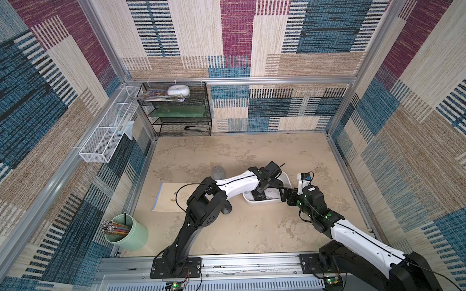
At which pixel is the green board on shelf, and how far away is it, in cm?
(178, 111), 98.6 cm
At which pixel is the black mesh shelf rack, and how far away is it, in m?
(176, 109), 1.090 m
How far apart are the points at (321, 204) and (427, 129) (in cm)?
44.0
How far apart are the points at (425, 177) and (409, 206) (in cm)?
13.4
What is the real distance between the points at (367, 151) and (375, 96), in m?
0.267
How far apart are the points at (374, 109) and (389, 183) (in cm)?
34.5
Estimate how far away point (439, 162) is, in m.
0.598
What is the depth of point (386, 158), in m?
0.814
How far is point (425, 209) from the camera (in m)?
0.647
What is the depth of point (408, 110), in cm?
69.6
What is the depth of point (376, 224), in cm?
88.0
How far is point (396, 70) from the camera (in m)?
0.742
